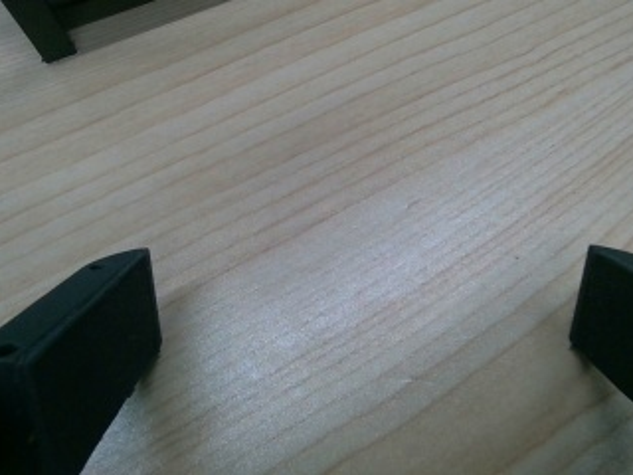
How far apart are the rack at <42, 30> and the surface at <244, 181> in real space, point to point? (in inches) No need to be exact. 4 inches
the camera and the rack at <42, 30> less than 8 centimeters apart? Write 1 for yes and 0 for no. 0
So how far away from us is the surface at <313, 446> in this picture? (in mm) 104 millimeters
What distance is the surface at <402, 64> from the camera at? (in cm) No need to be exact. 16 centimeters
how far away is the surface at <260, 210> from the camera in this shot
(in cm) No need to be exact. 13 centimeters
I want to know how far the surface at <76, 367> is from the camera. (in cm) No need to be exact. 7 centimeters
